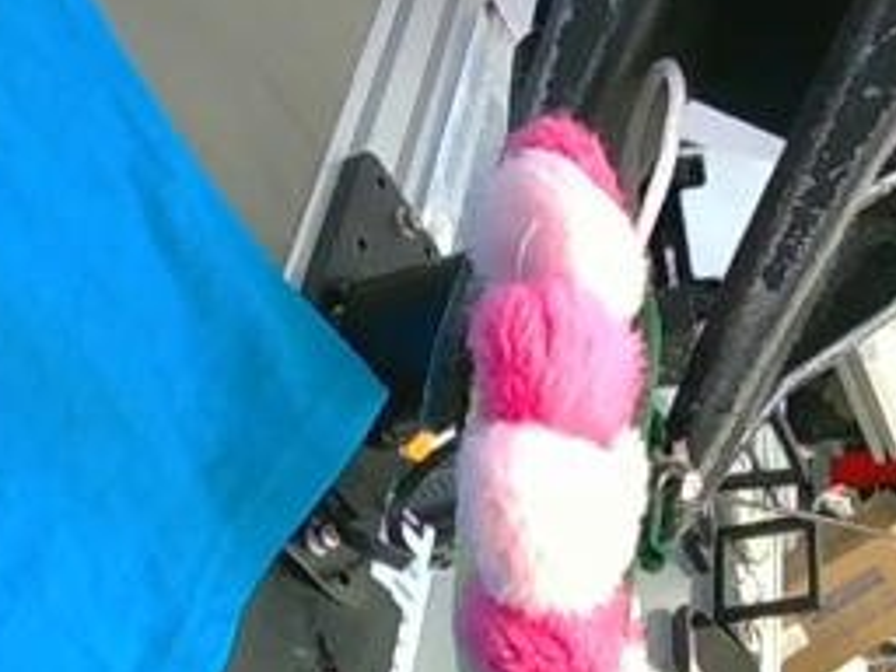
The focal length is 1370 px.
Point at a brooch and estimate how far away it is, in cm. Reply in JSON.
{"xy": [547, 439], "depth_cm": 9.7}
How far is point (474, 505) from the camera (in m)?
0.097
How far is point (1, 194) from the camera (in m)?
0.386
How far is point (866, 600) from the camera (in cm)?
307.4
